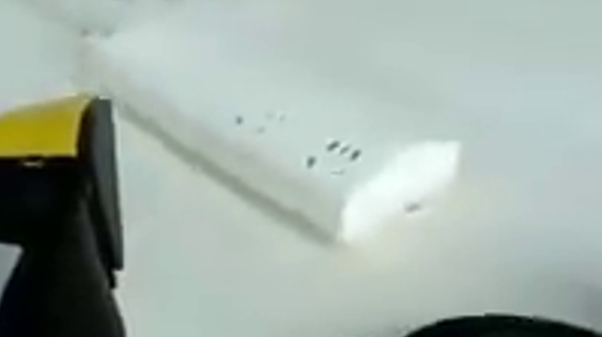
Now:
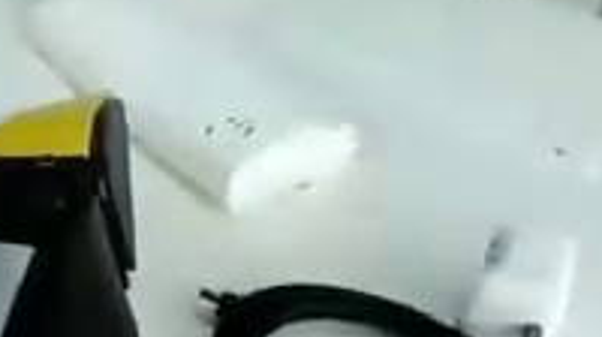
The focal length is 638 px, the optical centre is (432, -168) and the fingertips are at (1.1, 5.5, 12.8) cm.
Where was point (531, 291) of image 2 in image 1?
out of view
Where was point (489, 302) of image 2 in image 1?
out of view
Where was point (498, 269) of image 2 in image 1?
out of view
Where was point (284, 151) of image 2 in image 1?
[393, 174]
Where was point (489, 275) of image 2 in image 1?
out of view
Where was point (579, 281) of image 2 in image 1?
out of view
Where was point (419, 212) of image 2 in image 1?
[534, 219]
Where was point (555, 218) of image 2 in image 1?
out of view
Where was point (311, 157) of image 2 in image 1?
[419, 177]
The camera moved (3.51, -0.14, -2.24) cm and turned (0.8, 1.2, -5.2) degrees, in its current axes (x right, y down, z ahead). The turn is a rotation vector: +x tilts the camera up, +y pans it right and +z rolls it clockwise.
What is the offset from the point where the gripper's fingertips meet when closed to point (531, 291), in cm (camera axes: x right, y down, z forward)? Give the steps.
Same point in image 1: out of view, so can't triangulate
Depth ≈ 17.7 cm
Right of the camera ≈ 3.4 cm
Down from the camera ≈ 16.0 cm
Offset = (right, down, depth) − fingertips = (3.4, 16.0, 17.7) − (1.1, 5.5, 12.8) = (2.3, 10.5, 4.9) cm
Would the fingertips close on that exact spot? no
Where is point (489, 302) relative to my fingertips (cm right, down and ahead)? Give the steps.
Same point in image 1: out of view, so can't triangulate
Depth ≈ 17.7 cm
Right of the camera ≈ 2.0 cm
Down from the camera ≈ 16.4 cm
Offset = (right, down, depth) − fingertips = (2.0, 16.4, 17.7) − (1.1, 5.5, 12.8) = (0.9, 10.9, 4.9) cm
Would the fingertips close on that exact spot? no
